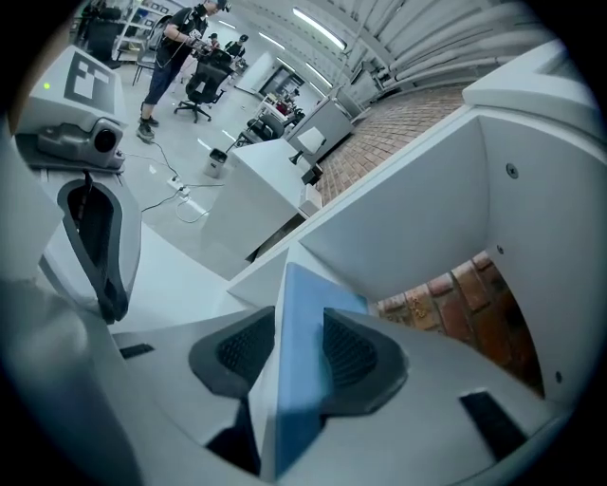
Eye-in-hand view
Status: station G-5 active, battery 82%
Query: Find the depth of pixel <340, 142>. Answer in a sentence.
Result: Looking through the camera, pixel <340, 142> is about 183.1 centimetres away.
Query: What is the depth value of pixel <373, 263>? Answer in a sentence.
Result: In camera coordinates, pixel <373, 263> has a depth of 17.9 centimetres.
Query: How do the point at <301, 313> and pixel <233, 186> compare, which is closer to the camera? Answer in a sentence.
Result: Measured from the camera, the closer of the point at <301, 313> and pixel <233, 186> is the point at <301, 313>.
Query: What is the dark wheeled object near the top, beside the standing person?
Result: An office chair
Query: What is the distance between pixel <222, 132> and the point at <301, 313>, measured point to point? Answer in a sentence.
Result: Between pixel <222, 132> and the point at <301, 313>, the distance is 308.9 centimetres.
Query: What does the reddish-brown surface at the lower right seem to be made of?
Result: Brick
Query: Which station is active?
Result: The active station is G-5.
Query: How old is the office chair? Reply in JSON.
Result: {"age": null, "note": "can't tell from the photo"}
